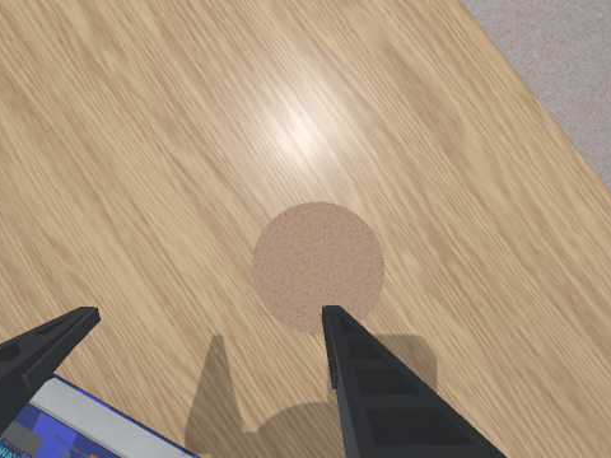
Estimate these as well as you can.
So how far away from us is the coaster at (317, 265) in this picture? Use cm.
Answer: Around 20.8 cm
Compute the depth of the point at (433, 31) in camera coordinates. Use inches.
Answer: Around 8.1 in
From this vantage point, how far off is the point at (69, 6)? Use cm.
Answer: Around 22.7 cm
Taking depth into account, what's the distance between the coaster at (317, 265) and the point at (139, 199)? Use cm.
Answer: Around 13.8 cm
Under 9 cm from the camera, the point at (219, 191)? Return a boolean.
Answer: False
